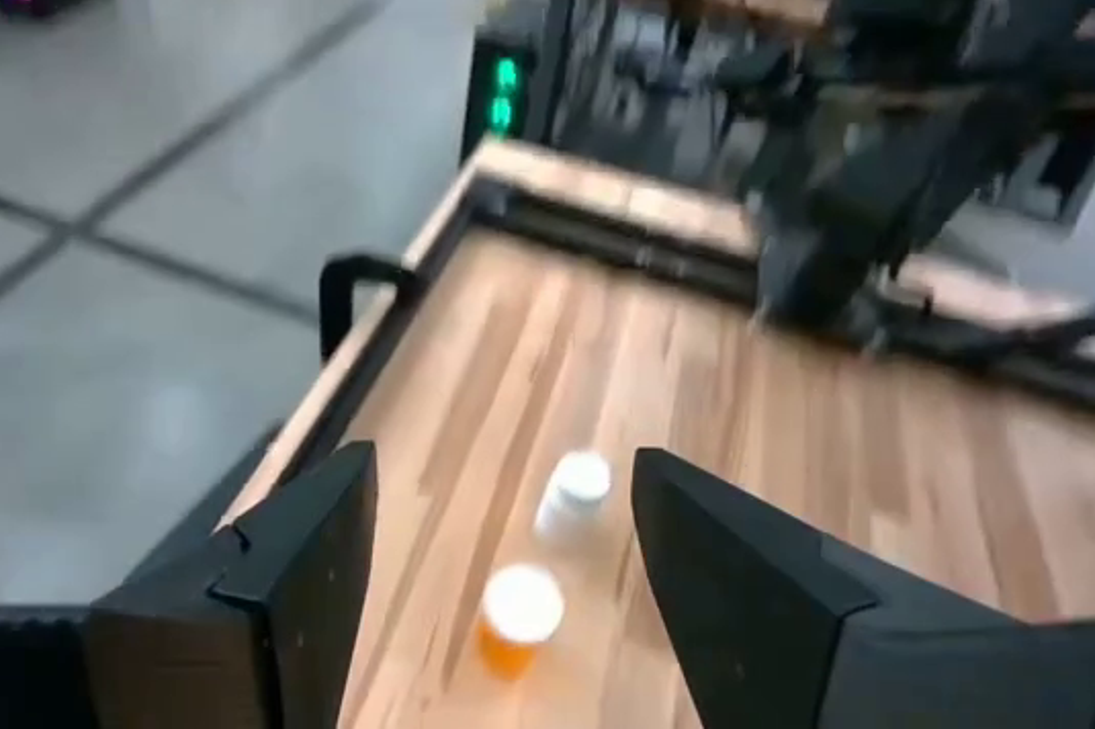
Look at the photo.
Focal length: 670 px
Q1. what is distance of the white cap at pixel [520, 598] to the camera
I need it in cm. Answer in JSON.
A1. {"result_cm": 37.4}

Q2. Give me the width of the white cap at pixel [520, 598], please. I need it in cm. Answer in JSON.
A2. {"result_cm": 4.5}

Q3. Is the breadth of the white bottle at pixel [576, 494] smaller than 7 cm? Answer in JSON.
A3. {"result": true}

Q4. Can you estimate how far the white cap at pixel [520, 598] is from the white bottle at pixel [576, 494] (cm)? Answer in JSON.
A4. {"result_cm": 8.1}

